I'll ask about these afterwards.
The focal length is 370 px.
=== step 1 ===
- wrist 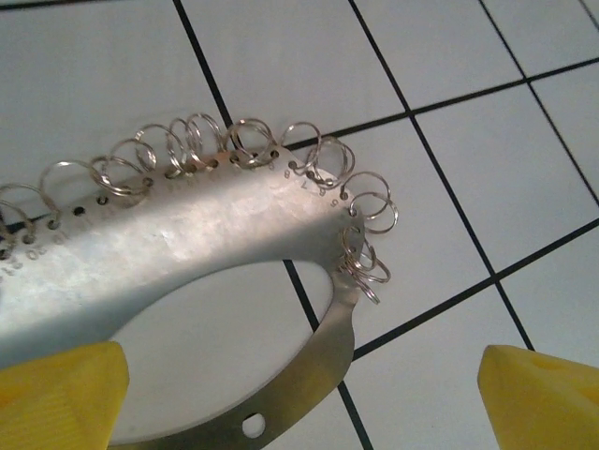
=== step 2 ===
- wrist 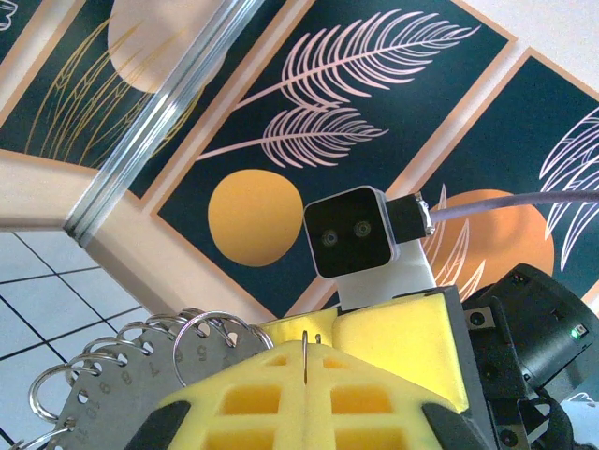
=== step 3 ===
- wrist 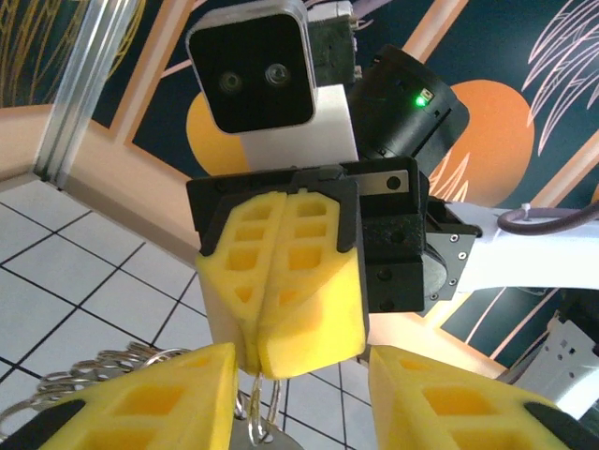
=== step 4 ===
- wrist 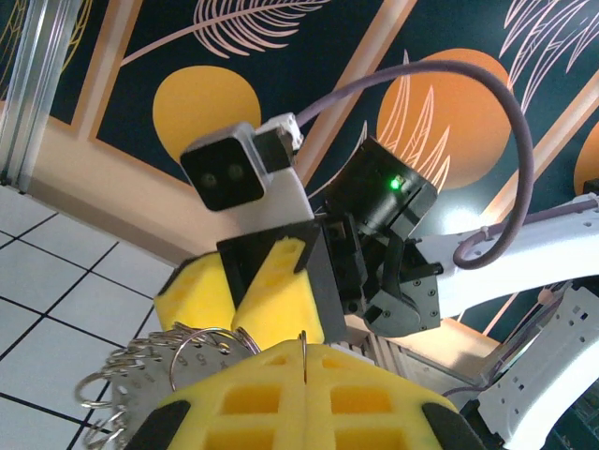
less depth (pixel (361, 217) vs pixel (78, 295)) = Pixel (361, 217).
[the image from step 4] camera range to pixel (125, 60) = 57.0 cm.
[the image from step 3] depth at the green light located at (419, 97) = 20.5 cm.
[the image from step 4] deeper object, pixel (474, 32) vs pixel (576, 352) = Pixel (474, 32).
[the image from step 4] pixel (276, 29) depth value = 55.6 cm.
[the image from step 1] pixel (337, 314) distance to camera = 16.5 cm.
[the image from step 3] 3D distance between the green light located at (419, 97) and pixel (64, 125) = 63.0 cm.
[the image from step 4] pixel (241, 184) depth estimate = 21.3 cm.
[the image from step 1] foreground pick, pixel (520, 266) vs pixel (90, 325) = Pixel (90, 325).
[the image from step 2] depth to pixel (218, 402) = 6.6 cm.
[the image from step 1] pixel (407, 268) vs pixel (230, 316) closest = Pixel (230, 316).
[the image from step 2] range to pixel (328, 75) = 64.9 cm.
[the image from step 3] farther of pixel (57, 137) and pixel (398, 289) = Pixel (57, 137).
